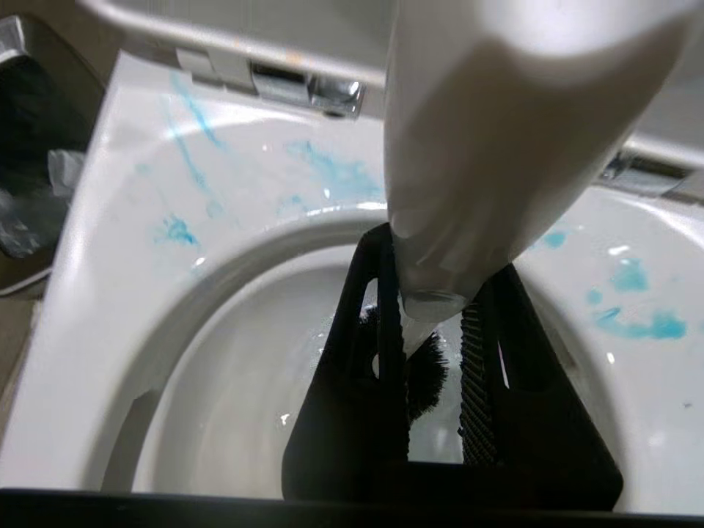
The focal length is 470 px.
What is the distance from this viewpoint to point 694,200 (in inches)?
9.87

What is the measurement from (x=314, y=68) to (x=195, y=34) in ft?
0.20

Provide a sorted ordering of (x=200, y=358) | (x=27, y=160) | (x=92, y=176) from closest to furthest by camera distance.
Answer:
(x=92, y=176) < (x=200, y=358) < (x=27, y=160)

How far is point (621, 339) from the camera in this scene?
0.25 meters

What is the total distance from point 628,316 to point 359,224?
15.7cm

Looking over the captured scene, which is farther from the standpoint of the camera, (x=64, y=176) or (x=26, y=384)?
(x=64, y=176)

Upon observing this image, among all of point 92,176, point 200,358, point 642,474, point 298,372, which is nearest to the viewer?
point 642,474

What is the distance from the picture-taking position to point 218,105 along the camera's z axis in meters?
0.28

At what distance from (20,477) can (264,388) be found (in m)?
0.17

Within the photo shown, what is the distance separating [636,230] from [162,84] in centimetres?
28.2

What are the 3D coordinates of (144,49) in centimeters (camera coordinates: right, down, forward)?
(-11.6, -12.0, 27.3)

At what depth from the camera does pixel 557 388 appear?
0.265ft

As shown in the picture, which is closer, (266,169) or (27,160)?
(266,169)

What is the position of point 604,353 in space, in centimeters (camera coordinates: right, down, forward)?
(13.7, 4.8, 24.8)

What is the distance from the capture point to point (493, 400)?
0.264ft

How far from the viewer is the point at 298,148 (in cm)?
27.1

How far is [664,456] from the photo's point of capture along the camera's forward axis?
238mm

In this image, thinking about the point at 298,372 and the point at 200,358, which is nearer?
the point at 200,358

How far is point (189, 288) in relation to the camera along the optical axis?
26.6cm

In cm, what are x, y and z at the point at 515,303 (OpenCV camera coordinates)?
(3.3, 0.8, 9.5)

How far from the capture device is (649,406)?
0.24m

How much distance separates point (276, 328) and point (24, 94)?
1.141ft

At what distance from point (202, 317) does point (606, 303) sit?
242mm
